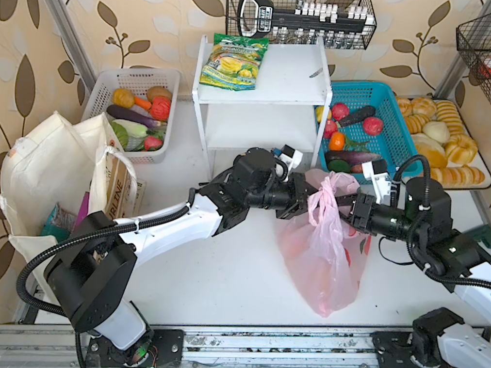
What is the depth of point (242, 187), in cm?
63.6
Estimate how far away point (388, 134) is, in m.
1.08
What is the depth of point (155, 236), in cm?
49.5
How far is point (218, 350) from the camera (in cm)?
76.0
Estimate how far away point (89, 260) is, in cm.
49.3
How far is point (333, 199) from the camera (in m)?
0.69
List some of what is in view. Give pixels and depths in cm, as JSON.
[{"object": "red tomato", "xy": [160, 105], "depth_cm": 109.3}, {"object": "green cabbage", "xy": [123, 137], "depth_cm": 103.7}, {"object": "small orange persimmon", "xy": [337, 138], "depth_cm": 104.3}, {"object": "brown potato", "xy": [126, 99], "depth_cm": 114.0}]
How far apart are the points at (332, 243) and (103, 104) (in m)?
0.82
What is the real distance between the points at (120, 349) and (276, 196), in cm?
38.1
